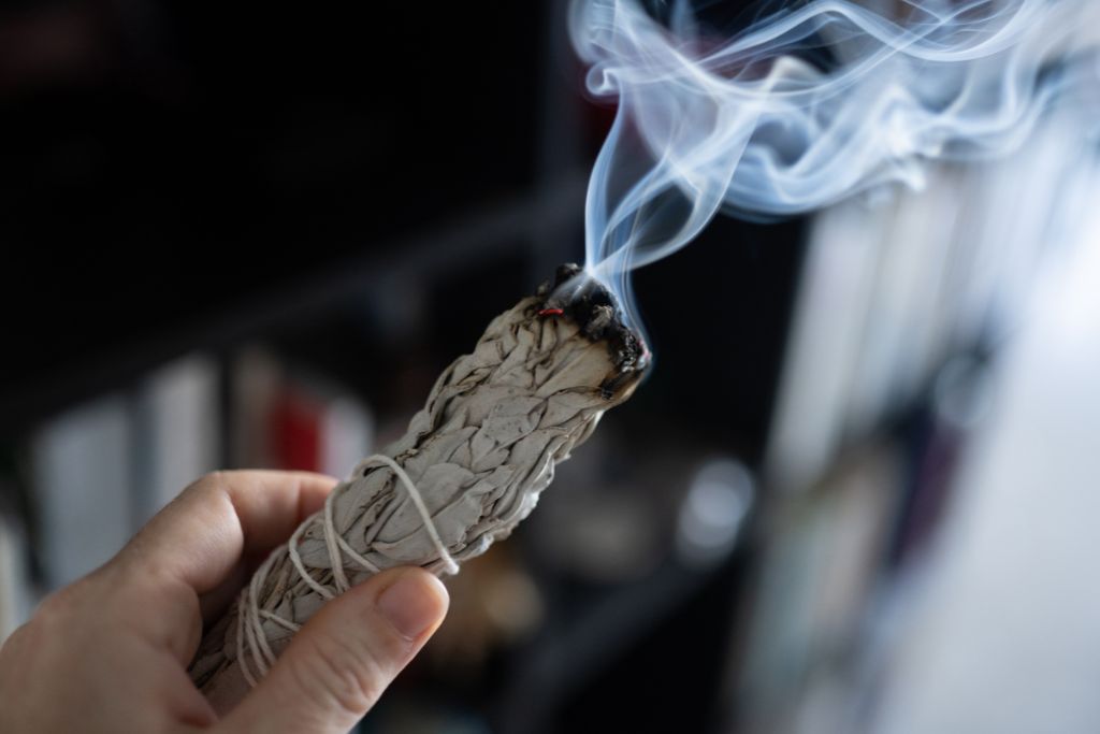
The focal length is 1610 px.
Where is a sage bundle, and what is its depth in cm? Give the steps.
Location: (442, 473)
Endpoints: (197, 685), (620, 315)
Apparent span = sqrt((620 - 197)^2 + (685 - 315)^2) = 562 px
Physical span: about 10.0 cm
Depth = focal length * physical span / apparent span = 1610 * 10.0 / 562 = 28.6 cm
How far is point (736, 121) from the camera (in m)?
0.38
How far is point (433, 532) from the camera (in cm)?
28.7
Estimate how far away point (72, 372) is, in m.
0.37
